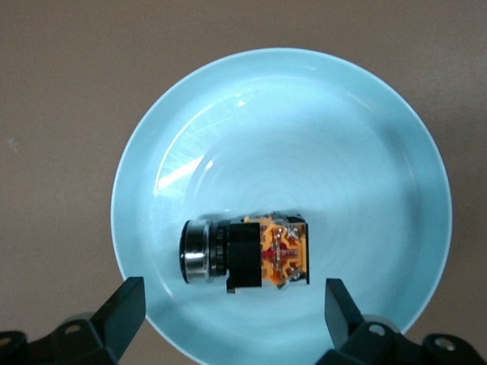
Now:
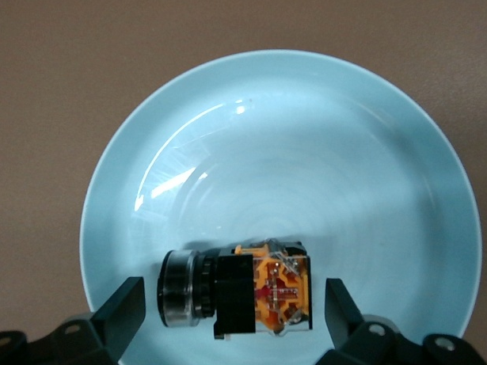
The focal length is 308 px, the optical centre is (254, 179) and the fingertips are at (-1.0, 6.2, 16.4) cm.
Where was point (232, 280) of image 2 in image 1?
[242, 243]
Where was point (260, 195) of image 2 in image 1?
[265, 173]
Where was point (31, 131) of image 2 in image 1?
[63, 117]
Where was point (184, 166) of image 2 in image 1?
[199, 148]
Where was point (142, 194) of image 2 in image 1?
[162, 173]
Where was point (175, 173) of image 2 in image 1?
[191, 155]
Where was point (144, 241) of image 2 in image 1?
[164, 214]
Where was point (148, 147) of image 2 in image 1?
[168, 132]
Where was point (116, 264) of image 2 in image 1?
[141, 233]
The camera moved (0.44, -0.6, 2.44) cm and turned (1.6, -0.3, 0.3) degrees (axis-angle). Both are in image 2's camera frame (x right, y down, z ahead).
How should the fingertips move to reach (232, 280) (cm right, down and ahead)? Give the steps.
Match in image 1: (242, 243)
Lens distortion: small
Corrected for the turn = (242, 243) rotated by (-1.6, 0.3, -0.3) degrees = (244, 252)
Parallax in y = 252 - 280 = -28 px
Pixels from centre = 252 - 179 = 73 px
Depth = (focal length × move down - pixels from centre × move ahead) / parallax = (308 × (-0.6) - 73 × 2.44) / (-28) = (-184.8 - 178.12) / (-28) = -362.92 / (-28) = 13.0 cm
Right of the camera = (x - centre x) × depth / focal length = (232 - 254) × 13.0 / 308 = -0.9 cm
Down from the camera = (y - centre y) × depth / focal length = (280 - 179) × 13.0 / 308 = 4.3 cm
From the fingertips = (right, down, depth) - fingertips = (-0.9, 4.3, 13.0) - (-1.0, 6.2, 16.4) = (0.1, -1.9, -3.4) cm
Would closing now pinch that exact spot? no
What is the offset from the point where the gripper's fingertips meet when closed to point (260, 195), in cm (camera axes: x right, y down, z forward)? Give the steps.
Match in image 1: (265, 173)
Lens distortion: small
Corrected for the turn = (265, 173) rotated by (-1.6, 0.3, -0.3) degrees = (267, 182)
Parallax in y = 182 - 195 = -13 px
Pixels from centre = 182 - 179 = 3 px
Depth = (focal length × move down - pixels from centre × move ahead) / parallax = (308 × (-0.6) - 3 × 2.44) / (-13) = (-184.8 - 7.32) / (-13) = -192.12 / (-13) = 14.8 cm
Right of the camera = (x - centre x) × depth / focal length = (260 - 254) × 14.8 / 308 = 0.3 cm
Down from the camera = (y - centre y) × depth / focal length = (195 - 179) × 14.8 / 308 = 0.8 cm
From the fingertips = (right, down, depth) - fingertips = (0.3, 0.8, 14.8) - (-1.0, 6.2, 16.4) = (1.3, -5.4, -1.6) cm
Would closing now pinch that exact spot? no
